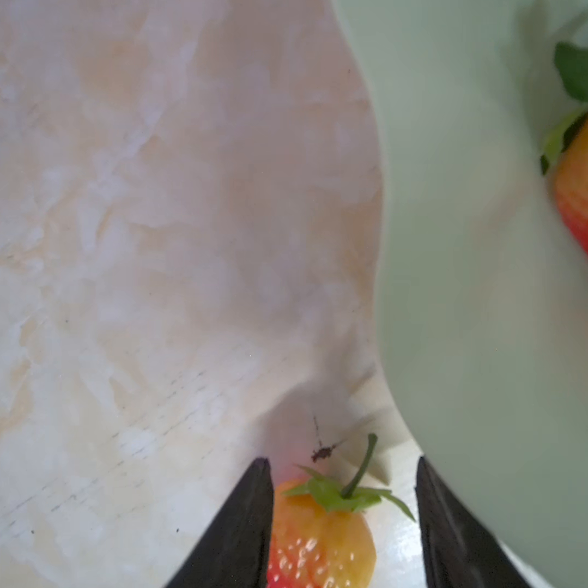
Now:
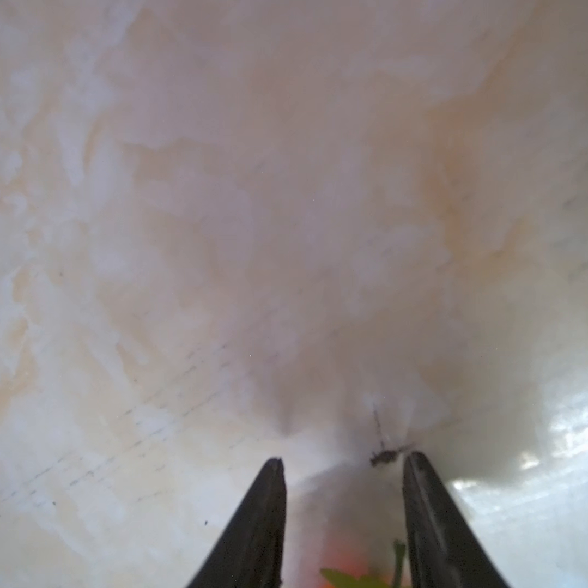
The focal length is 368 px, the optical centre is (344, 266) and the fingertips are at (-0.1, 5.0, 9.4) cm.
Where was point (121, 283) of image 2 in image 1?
[119, 326]
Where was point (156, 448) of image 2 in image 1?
[137, 466]
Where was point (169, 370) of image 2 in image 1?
[154, 396]
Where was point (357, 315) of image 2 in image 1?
[301, 345]
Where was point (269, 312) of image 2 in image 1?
[236, 345]
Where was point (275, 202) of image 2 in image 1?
[243, 267]
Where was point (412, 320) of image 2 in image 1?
[338, 347]
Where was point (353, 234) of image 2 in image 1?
[297, 288]
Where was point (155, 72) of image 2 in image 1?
[159, 176]
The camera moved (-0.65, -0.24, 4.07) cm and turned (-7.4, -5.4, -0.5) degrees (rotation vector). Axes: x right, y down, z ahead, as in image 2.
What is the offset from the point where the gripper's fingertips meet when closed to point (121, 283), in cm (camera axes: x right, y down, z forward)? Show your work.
Match in image 1: (119, 326)
Lens distortion: small
Without the rotation = (119, 326) rotated by (7.4, 5.4, 0.5) degrees = (166, 274)
Shift in x = 166 - 121 = 45 px
Pixels from centre = 166 - 344 = -178 px
Depth = (focal length * move right - pixels from centre * move ahead) / shift = (368 * (-0.65) - (-178) * 4.07) / 45 = (-239.2 - (-724.46)) / 45 = 485.26 / 45 = 10.8 cm
Right of the camera = (x - centre x) * depth / focal length = (121 - 344) * 10.8 / 368 = -6.5 cm
Down from the camera = (y - centre y) * depth / focal length = (283 - 266) * 10.8 / 368 = 0.5 cm
Offset = (right, down, depth) - fingertips = (-6.5, 0.5, 10.8) - (-0.1, 5.0, 9.4) = (-6.4, -4.5, 1.4) cm
Between the fingers? no
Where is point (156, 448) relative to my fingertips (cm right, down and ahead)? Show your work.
Match in image 1: (137, 466)
Lens distortion: small
Without the rotation = (137, 466) rotated by (7.4, 5.4, 0.5) degrees = (189, 399)
Shift in y = 399 - 448 = -49 px
Pixels from centre = 399 - 266 = 133 px
Depth = (focal length * move down - pixels from centre * move ahead) / shift = (368 * (-0.24) - 133 * 4.07) / (-49) = (-88.32 - 541.31) / (-49) = -629.63 / (-49) = 12.8 cm
Right of the camera: about -6.6 cm
Down from the camera: about 6.0 cm
Offset = (right, down, depth) - fingertips = (-6.6, 6.0, 12.8) - (-0.1, 5.0, 9.4) = (-6.5, 1.0, 3.4) cm
Between the fingers? no
